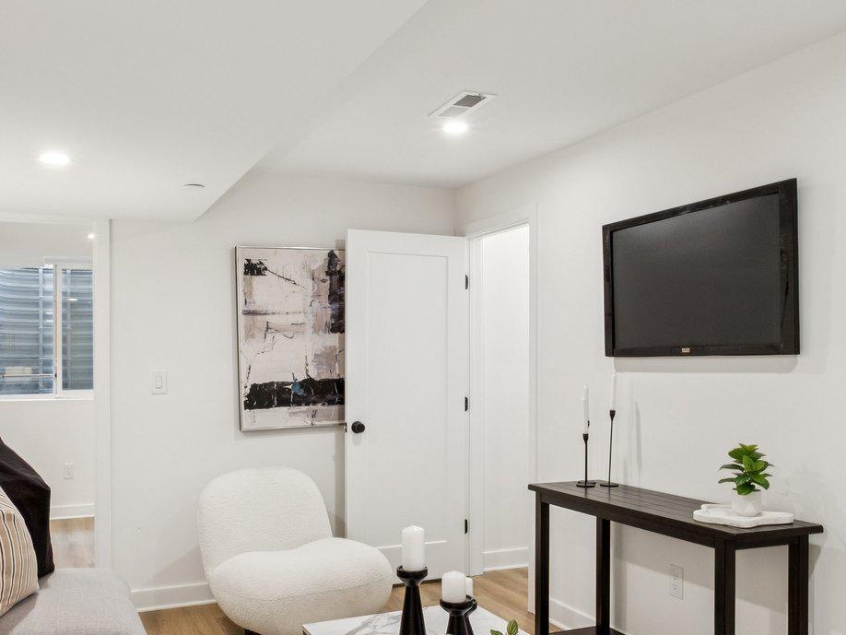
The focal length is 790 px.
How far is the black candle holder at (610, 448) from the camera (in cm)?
339.7
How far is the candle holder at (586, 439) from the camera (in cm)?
350.0
